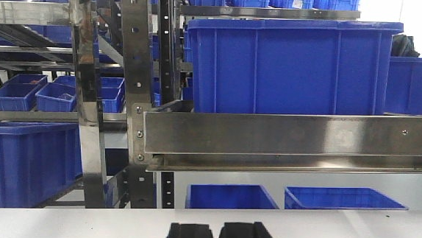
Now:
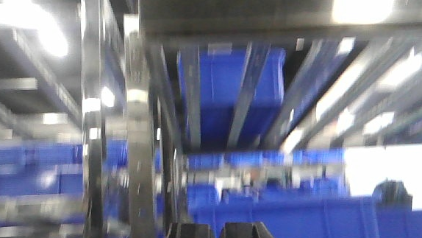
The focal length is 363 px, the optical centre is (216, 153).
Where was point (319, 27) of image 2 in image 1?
out of view
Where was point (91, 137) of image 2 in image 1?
out of view
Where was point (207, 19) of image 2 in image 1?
out of view
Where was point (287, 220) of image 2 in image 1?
[295, 50]
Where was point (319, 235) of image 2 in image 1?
[326, 68]
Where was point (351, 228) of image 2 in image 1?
[362, 64]
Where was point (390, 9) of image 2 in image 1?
out of view
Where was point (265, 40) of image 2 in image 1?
out of view
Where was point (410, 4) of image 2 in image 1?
out of view
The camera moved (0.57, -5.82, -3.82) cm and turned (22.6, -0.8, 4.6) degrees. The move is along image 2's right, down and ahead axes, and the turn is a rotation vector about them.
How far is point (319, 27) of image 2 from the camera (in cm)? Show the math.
Match in image 1: out of view, so can't triangulate
Depth by eye ≈ 55.5 cm
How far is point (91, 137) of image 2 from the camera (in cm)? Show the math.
Match in image 1: out of view, so can't triangulate
Depth by eye ≈ 74.3 cm
